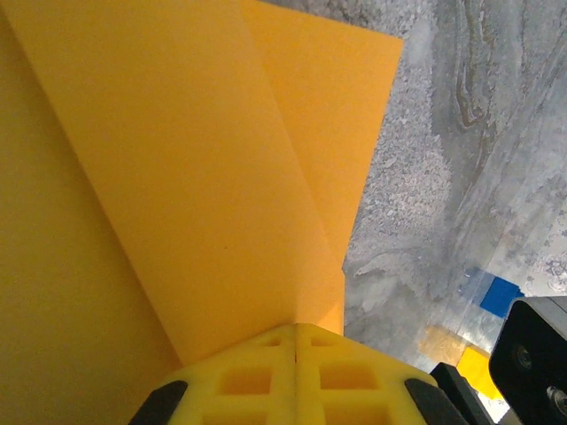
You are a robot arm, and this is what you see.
- z offset the spot at 469,286 from the spot at 440,129: 0.12 m
- the spot at 17,375–the paper plane at 177,177 distance: 0.04 m
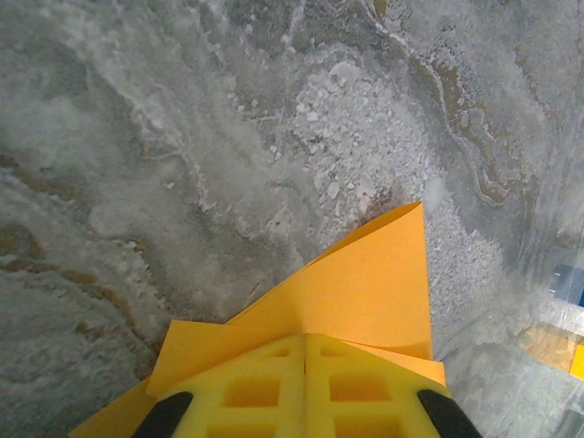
- the spot at 231,57–the folded paper at 365,292 distance: 0.07 m
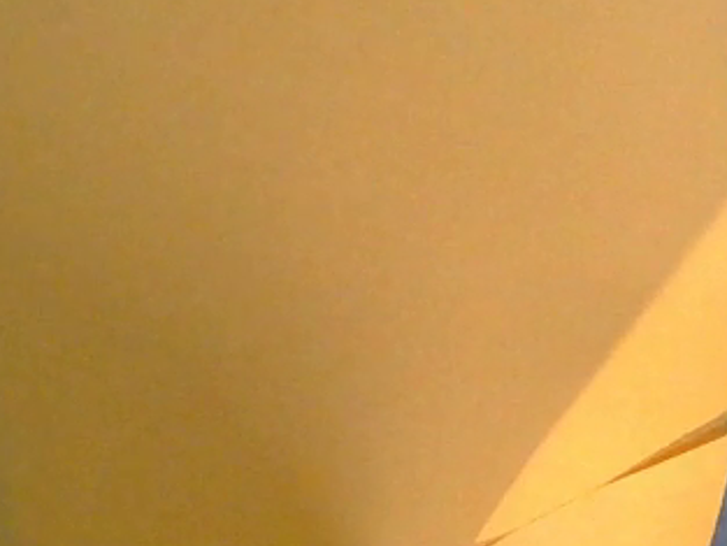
- the spot at 440,15–the spot at 723,166 distance: 0.05 m
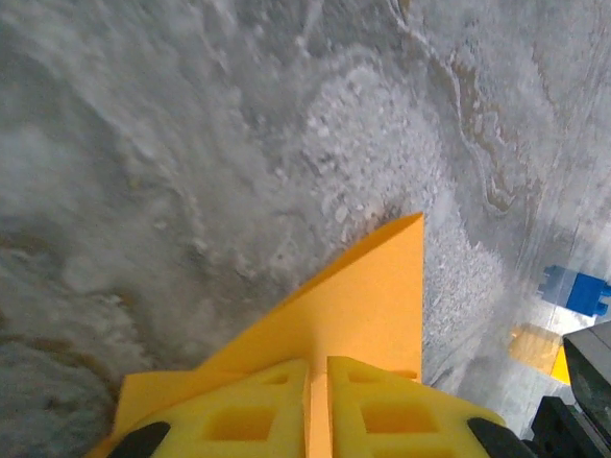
- the paper plane at 371,298–the spot at 489,234 distance: 0.08 m
